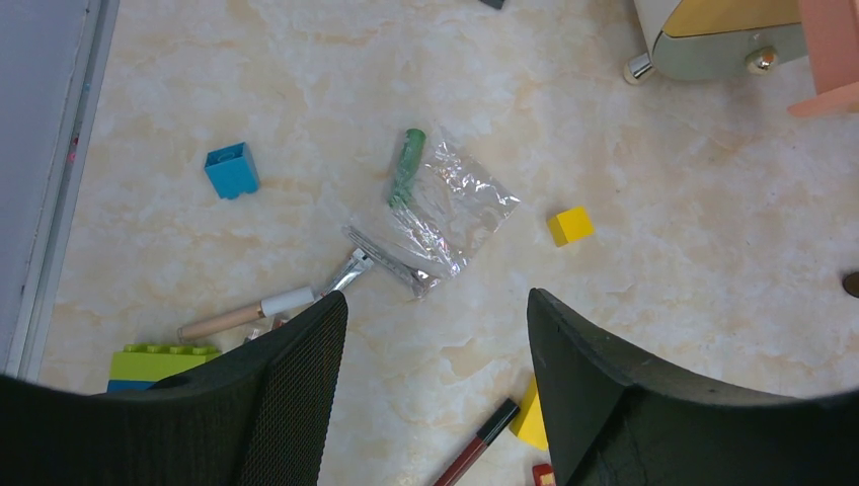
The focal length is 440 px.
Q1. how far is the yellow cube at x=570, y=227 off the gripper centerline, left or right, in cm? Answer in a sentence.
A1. With respect to the gripper tips, the lateral displacement of the yellow cube at x=570, y=227 is 10.9 centimetres to the right.

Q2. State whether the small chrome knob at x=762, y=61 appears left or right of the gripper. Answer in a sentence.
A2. Relative to the end effector, the small chrome knob at x=762, y=61 falls on the right.

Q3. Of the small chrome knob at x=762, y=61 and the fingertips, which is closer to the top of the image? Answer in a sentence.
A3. The small chrome knob at x=762, y=61 is closer to the top edge than the fingertips.

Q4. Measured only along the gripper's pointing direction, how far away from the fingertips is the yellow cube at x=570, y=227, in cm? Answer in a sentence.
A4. Only counting the approach direction, the yellow cube at x=570, y=227 is forward of the fingertip plane by 16.0 centimetres.

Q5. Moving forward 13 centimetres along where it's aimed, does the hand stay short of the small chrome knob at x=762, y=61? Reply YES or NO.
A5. YES

